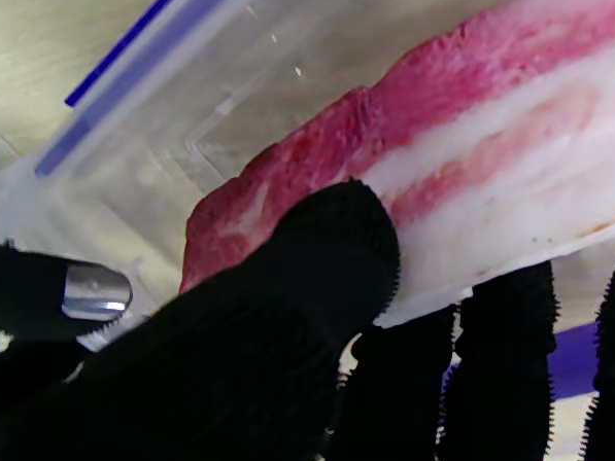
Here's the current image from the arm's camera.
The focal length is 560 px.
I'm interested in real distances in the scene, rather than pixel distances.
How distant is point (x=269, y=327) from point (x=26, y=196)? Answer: 214 millimetres.
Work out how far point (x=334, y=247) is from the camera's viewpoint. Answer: 80 millimetres.
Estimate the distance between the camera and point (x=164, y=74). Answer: 189 millimetres.
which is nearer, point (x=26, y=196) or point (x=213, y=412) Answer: Point (x=213, y=412).
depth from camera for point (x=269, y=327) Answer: 68 millimetres.
